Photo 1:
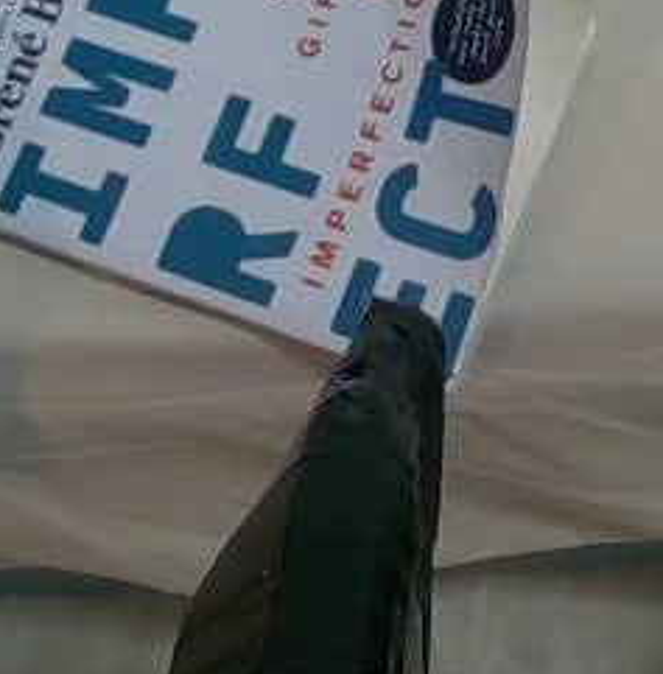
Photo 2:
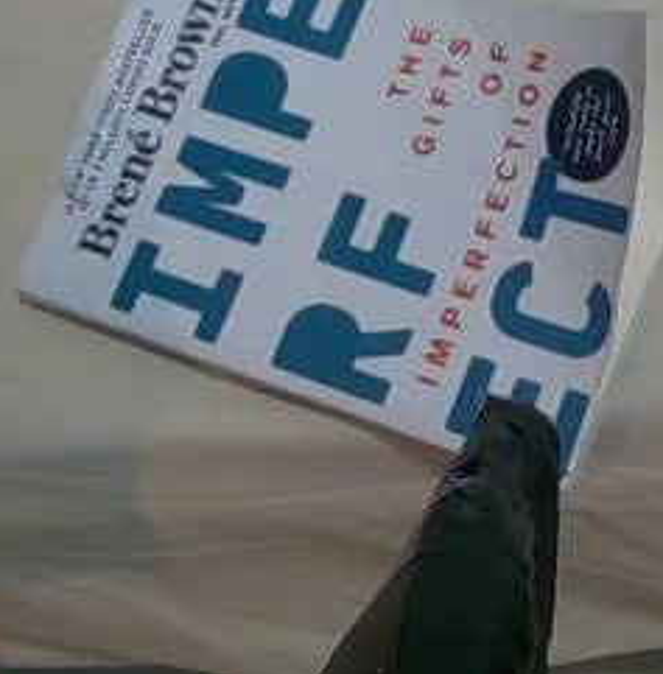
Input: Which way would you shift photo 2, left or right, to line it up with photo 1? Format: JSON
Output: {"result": "left"}
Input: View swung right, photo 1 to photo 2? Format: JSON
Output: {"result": "no"}
